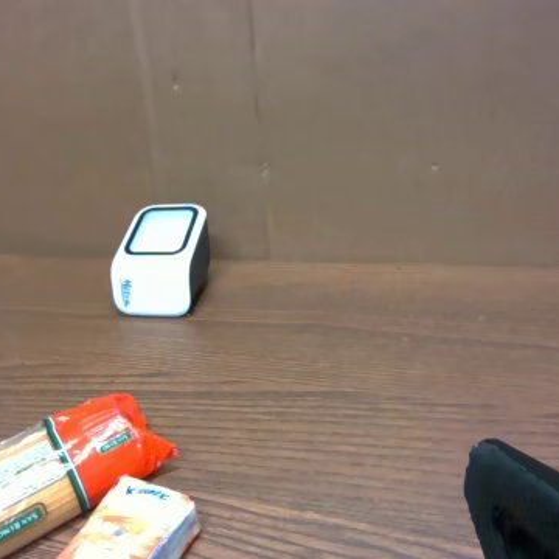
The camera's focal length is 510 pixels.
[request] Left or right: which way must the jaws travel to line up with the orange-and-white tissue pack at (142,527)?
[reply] left
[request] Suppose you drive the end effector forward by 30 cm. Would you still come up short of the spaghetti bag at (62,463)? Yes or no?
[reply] no
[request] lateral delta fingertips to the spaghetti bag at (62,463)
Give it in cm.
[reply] 10.4 cm left
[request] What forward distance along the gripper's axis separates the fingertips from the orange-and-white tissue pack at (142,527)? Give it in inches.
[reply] about 4.6 in
